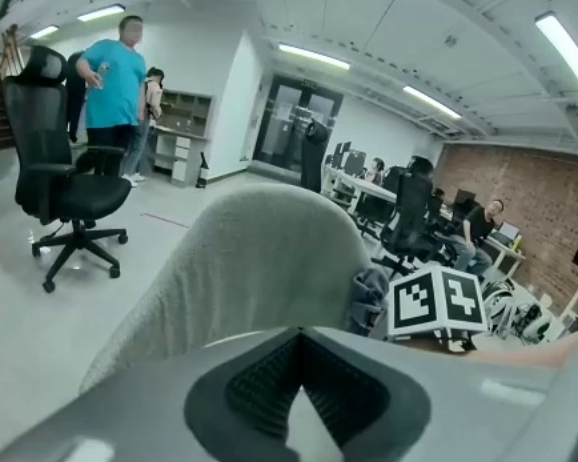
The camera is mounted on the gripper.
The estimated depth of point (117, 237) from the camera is 116.2 centimetres.
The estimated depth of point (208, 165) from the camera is 260.6 centimetres.
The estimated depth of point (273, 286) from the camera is 33.2 centimetres.
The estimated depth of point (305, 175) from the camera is 144.0 centimetres.
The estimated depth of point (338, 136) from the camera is 414.3 centimetres.
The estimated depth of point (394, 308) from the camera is 19.5 centimetres.
